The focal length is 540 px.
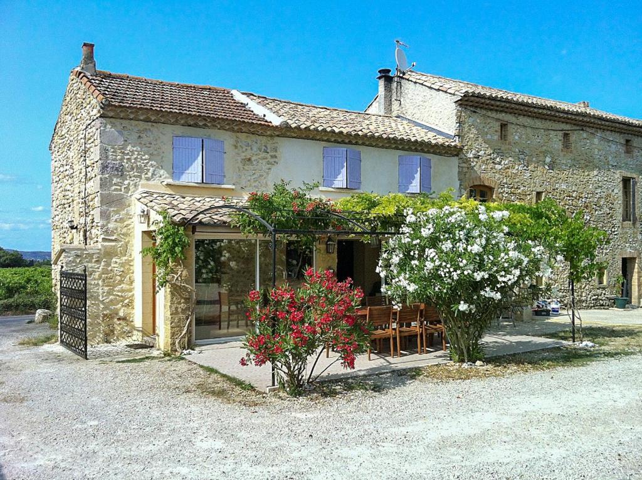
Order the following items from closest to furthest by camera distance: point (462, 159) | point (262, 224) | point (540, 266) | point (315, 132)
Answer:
point (540, 266) < point (262, 224) < point (315, 132) < point (462, 159)

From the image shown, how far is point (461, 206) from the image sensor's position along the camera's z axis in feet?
37.7

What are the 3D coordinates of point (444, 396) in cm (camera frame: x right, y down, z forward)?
(159, 202, 696)

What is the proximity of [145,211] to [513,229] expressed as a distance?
684 cm

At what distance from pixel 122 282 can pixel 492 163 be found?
1118 cm

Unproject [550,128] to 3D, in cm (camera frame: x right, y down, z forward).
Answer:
(739, -360, 1739)

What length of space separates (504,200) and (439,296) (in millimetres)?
9442

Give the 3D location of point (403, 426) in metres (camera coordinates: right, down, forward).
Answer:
(0.88, 1.99, 5.76)

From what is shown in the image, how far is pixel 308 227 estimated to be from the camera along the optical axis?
10.9 m

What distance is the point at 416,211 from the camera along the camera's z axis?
10.5m

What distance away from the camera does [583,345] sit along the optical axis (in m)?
10.7

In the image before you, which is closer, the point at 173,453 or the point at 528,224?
the point at 173,453

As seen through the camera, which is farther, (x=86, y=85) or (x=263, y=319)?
(x=86, y=85)

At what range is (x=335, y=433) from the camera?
552cm

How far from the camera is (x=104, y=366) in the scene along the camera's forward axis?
8844mm

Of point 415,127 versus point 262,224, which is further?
point 415,127

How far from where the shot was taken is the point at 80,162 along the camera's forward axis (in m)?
12.3

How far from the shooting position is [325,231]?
355 inches

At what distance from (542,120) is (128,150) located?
41.8 ft

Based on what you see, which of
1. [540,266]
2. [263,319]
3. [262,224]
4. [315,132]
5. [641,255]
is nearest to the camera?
[263,319]

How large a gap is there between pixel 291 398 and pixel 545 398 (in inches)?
127

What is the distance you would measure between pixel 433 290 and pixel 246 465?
4.24m

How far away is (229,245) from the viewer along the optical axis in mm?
11219
